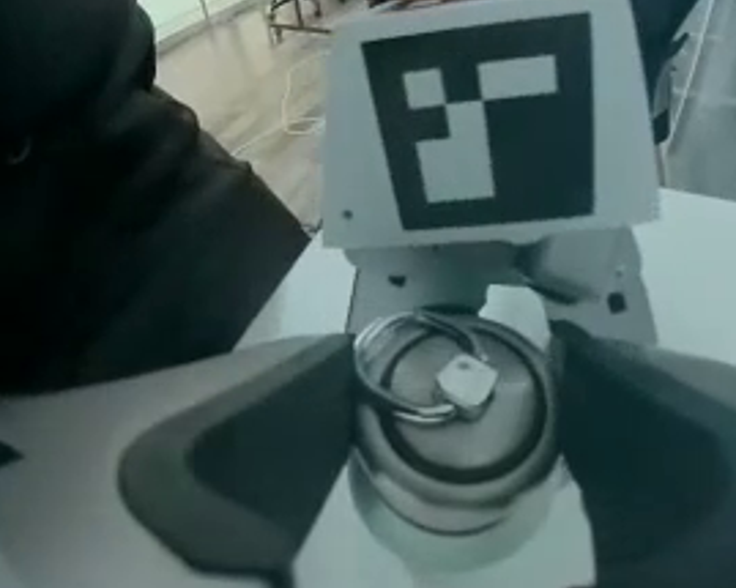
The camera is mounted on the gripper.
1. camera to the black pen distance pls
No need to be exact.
I can't spot any black pen.
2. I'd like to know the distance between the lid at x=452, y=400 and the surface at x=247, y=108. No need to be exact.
240 cm
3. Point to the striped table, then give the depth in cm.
I can't answer that: there isn't a striped table in the photo.
